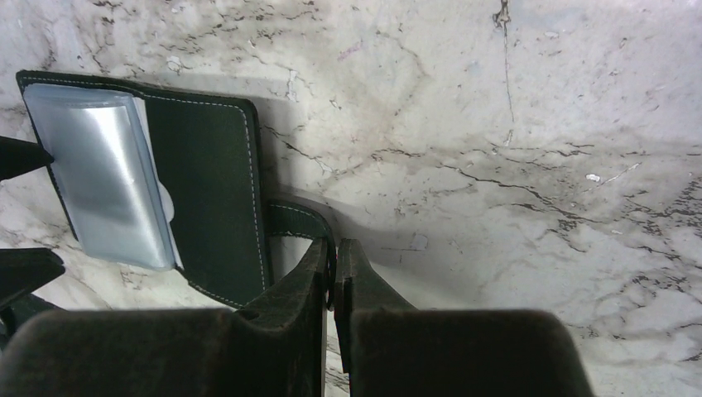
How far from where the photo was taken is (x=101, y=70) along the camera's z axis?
0.567 ft

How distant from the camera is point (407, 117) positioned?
0.418 feet

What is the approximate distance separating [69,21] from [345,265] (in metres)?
0.18

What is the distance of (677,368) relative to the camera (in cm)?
12.7

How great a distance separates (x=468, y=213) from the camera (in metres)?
0.13

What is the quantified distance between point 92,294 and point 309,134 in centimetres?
23.7

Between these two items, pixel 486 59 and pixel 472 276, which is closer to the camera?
pixel 486 59

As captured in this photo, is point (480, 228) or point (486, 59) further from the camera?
point (480, 228)

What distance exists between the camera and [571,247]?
0.407ft

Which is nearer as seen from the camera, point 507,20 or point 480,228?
point 507,20

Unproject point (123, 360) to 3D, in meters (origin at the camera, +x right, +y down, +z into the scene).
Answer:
(-0.020, 0.014, 0.031)

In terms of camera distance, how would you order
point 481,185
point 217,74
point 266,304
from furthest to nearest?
point 217,74 → point 481,185 → point 266,304

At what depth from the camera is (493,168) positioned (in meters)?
0.12

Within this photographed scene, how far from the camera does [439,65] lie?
0.12 metres

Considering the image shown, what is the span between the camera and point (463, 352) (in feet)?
0.10

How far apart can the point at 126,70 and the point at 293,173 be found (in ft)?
0.31

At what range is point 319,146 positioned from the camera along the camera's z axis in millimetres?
145

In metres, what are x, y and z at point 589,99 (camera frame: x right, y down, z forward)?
(0.070, -0.030, 0.105)

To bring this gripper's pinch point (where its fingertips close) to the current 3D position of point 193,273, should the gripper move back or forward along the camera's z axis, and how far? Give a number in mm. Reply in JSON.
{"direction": "forward", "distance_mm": 35}

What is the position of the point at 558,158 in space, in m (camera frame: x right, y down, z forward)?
(0.066, -0.014, 0.115)

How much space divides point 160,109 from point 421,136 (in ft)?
0.36

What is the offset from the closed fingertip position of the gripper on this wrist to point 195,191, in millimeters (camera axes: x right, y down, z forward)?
(-64, -23, 11)

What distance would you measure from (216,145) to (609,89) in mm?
137

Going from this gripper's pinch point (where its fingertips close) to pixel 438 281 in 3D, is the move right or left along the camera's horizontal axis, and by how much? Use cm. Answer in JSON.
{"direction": "right", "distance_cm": 4.2}

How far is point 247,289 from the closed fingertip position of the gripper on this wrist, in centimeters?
5.4

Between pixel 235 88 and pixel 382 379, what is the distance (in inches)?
5.63

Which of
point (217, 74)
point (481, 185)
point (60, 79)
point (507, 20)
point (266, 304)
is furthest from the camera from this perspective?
point (60, 79)
